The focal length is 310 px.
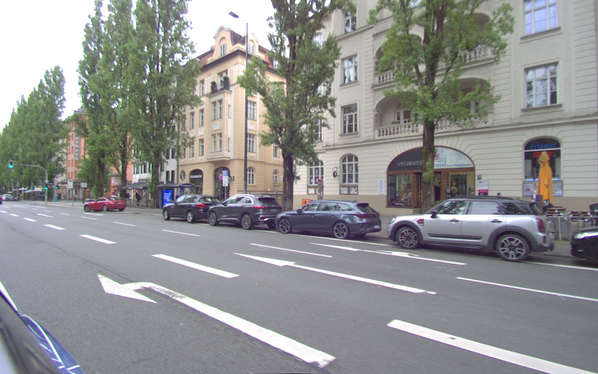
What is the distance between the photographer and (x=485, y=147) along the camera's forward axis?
18.6 metres

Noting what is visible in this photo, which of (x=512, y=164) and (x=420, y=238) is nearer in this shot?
(x=420, y=238)

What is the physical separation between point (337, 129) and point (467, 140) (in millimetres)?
9723

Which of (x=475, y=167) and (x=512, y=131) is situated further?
(x=475, y=167)

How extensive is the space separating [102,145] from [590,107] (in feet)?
143

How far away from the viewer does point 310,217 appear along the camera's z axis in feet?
40.4

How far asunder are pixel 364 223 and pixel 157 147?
29.1 metres

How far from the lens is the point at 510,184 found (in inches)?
698

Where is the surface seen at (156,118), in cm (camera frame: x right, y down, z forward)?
(-1460, -692, 3299)

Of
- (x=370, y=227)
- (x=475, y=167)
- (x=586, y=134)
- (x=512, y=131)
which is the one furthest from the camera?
(x=475, y=167)

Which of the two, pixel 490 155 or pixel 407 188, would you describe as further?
pixel 407 188

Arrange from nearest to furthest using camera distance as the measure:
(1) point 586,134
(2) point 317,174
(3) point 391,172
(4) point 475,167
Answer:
(1) point 586,134
(4) point 475,167
(3) point 391,172
(2) point 317,174

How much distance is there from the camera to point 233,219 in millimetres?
15124

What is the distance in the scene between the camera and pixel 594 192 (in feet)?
50.7

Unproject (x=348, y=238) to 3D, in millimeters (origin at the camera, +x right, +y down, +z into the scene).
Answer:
(1961, 1854, 11370)

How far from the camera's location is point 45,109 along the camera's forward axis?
6629 cm

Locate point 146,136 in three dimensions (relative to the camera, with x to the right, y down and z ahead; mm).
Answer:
(-15424, -4985, 32333)

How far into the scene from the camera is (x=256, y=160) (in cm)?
3842

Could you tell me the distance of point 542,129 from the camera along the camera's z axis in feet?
55.2

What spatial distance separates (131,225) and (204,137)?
2679 centimetres

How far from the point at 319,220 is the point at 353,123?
19.5m

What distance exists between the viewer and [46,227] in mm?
14299

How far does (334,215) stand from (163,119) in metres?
27.0
